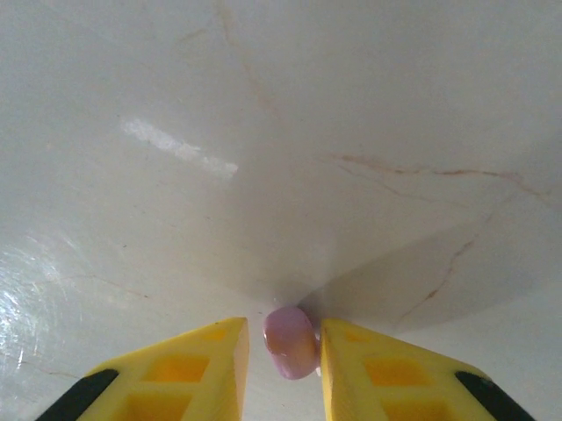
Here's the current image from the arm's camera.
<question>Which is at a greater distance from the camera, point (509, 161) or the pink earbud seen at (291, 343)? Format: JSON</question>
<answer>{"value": "pink earbud seen at (291, 343)"}</answer>
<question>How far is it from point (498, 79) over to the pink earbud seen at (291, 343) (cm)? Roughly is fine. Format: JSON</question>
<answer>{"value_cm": 8}</answer>
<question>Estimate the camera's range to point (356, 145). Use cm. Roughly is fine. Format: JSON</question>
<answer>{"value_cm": 7}</answer>
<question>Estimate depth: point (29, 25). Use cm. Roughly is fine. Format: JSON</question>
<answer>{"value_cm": 7}</answer>
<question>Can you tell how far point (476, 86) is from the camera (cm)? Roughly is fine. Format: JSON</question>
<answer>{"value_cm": 6}</answer>
